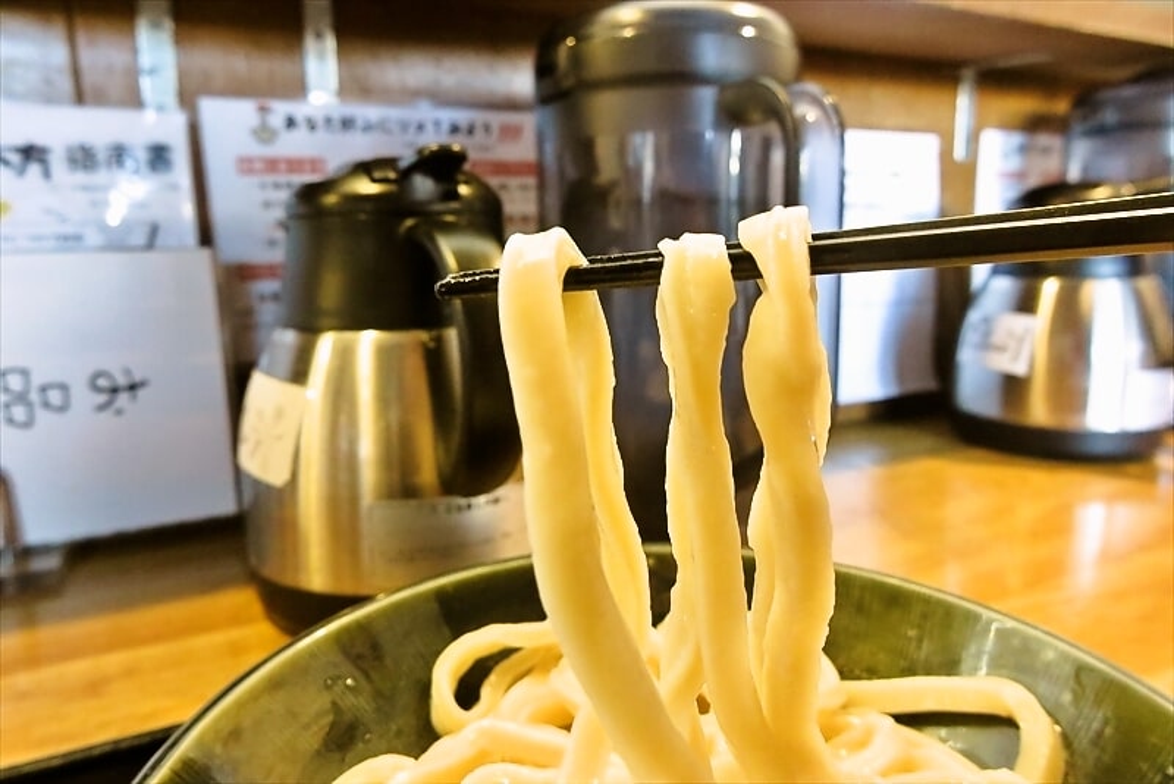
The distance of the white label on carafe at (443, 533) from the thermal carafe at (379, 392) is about 7.1 cm.
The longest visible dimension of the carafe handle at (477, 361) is 11.4 cm.
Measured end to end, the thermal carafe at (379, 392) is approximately 19.7 cm.
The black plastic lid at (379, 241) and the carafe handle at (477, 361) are 7.2 cm apart.
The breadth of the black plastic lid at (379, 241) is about 10.5 cm.
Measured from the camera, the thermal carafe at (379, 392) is 55.3 cm away.
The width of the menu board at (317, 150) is 18.6 cm.
